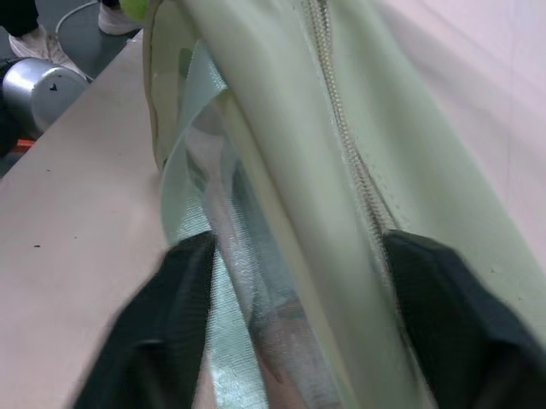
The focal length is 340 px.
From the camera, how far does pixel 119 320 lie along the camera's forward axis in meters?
0.066

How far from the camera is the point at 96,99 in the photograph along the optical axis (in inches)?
9.48

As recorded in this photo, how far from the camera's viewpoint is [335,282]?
8.3cm

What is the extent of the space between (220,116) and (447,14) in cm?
48.2

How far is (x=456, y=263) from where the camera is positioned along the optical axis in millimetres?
73

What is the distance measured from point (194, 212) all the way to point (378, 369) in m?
0.077

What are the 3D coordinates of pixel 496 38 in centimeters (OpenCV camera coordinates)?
(31.1, -22.7, 45.8)

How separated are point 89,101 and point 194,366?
0.227 m

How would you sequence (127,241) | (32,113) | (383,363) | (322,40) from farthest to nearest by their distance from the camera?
(32,113) → (127,241) → (322,40) → (383,363)

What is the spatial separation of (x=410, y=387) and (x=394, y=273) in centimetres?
2.7

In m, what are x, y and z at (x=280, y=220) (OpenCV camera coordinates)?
(0.003, 0.004, 0.086)

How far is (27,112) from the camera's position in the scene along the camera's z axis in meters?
0.335

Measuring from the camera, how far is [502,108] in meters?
0.393

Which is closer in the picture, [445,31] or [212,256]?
[212,256]

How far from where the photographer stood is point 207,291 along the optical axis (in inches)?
3.28

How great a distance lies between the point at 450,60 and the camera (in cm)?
40.1
